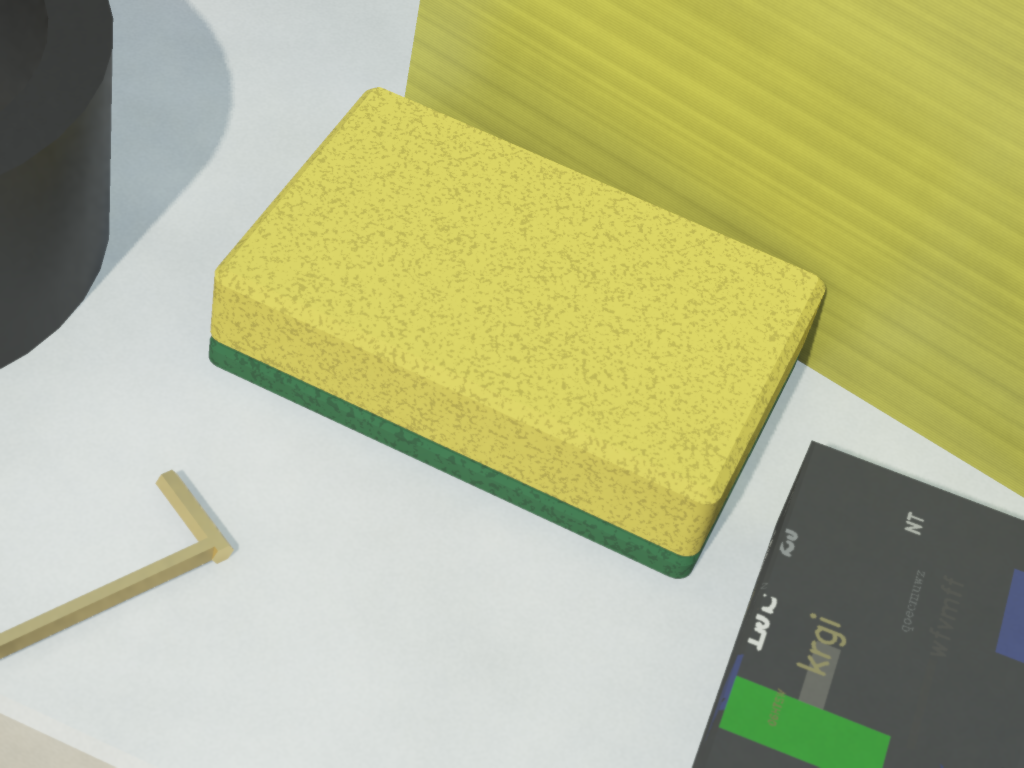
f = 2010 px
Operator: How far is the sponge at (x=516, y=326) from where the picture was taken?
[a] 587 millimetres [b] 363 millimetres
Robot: [b] 363 millimetres
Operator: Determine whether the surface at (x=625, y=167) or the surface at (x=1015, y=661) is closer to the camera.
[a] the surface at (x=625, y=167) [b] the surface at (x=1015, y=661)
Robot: [b] the surface at (x=1015, y=661)
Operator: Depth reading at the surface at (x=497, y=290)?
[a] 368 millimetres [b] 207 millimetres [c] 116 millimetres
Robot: [a] 368 millimetres
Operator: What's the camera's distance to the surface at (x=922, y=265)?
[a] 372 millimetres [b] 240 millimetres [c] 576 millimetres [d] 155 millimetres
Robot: [a] 372 millimetres
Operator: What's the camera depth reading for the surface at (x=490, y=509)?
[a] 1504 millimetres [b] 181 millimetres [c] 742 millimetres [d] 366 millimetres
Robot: [d] 366 millimetres
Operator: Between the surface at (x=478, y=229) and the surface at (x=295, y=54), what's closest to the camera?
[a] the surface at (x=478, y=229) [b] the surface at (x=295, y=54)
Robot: [a] the surface at (x=478, y=229)
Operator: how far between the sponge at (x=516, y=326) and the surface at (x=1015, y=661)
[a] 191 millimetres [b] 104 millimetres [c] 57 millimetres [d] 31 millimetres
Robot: [b] 104 millimetres
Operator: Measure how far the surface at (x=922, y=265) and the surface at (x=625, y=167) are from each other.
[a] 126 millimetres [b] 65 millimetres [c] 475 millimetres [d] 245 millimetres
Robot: [b] 65 millimetres
